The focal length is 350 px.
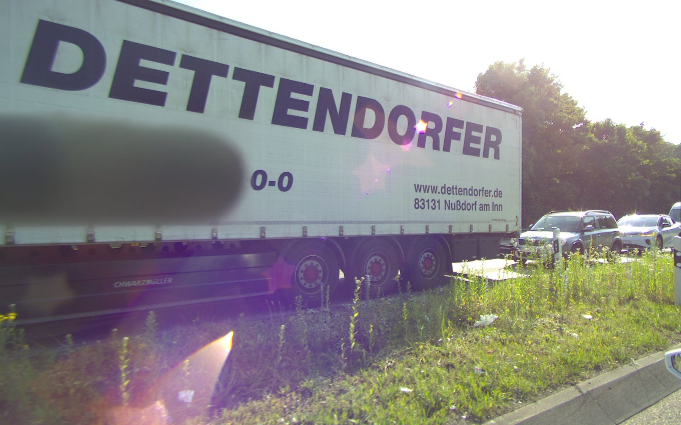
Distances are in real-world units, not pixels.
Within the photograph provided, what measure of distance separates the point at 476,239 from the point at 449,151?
6.67ft

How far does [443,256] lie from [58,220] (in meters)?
6.16

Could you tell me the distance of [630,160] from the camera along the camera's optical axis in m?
40.3

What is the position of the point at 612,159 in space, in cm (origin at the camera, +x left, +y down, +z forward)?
(-3071, -613, 3977)

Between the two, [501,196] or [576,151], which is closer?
[501,196]

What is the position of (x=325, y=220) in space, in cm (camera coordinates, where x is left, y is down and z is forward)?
(29, 8, 555)

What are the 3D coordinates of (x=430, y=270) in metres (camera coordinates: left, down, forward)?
(-1.74, 1.07, 7.01)

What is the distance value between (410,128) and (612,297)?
14.0 feet

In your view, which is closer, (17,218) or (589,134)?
(17,218)

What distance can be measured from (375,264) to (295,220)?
174 cm

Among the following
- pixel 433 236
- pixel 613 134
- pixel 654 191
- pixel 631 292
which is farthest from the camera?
pixel 654 191

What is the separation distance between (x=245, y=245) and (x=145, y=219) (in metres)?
2.64

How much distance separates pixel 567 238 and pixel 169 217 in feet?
32.6

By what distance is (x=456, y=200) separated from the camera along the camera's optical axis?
23.7 ft

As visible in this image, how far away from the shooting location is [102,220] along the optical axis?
394 cm

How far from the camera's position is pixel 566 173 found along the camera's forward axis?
135 ft

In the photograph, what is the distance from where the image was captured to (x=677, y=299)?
531 cm

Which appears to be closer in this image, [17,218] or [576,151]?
[17,218]

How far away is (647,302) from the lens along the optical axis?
5114mm

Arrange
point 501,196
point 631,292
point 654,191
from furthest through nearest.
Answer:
point 654,191, point 501,196, point 631,292

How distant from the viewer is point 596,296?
215 inches

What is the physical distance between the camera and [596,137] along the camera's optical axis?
1477 inches

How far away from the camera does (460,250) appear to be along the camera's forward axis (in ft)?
24.1
